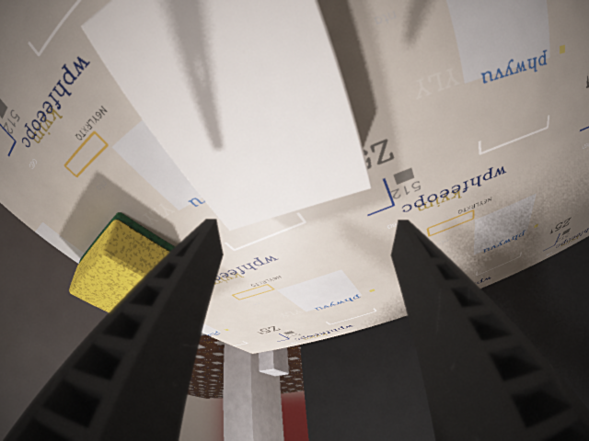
Query: Guess how far the sponge at (117, 262) is from the lens.
a. 15 cm
b. 27 cm
Result: a.
Query: Quick check: how far is the box at (238, 99) from the sponge at (117, 262)?
a. 18 cm
b. 13 cm
c. 6 cm
d. 9 cm
Result: b.
Query: distance from camera to the spot at (242, 128)?
a. 11 cm
b. 5 cm
Result: a.
Query: the depth at the spot at (408, 105)?
a. 13 cm
b. 8 cm
c. 5 cm
d. 20 cm
Result: a.
Query: Estimate the distance from the camera to the box at (238, 99).
a. 5 cm
b. 2 cm
c. 1 cm
d. 10 cm
Result: d.
Query: camera to the spot at (267, 363) distance pls
a. 124 cm
b. 63 cm
Result: a.
